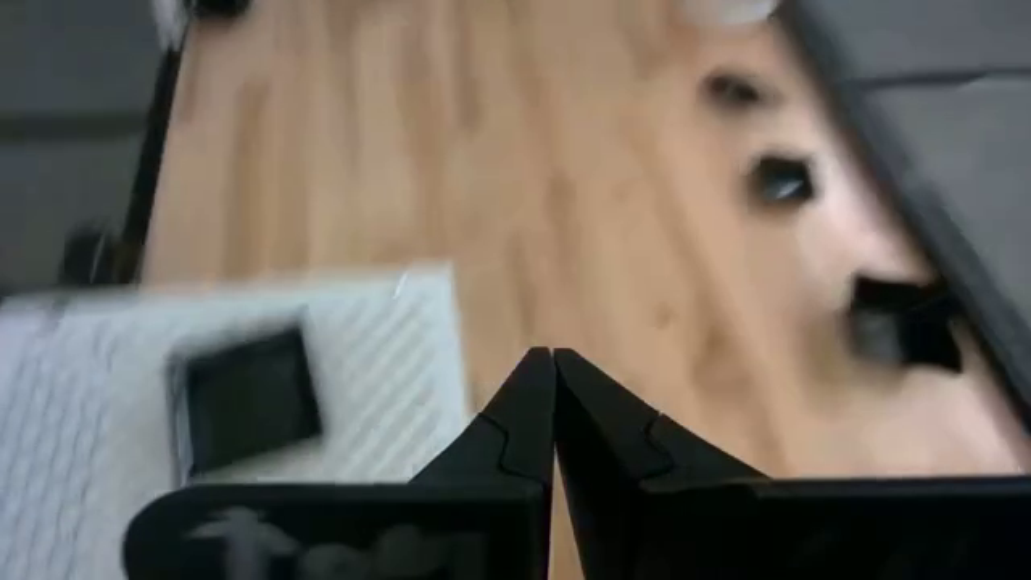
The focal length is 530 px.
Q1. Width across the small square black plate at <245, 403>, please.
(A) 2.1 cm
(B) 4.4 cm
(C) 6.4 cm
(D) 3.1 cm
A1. (C) 6.4 cm

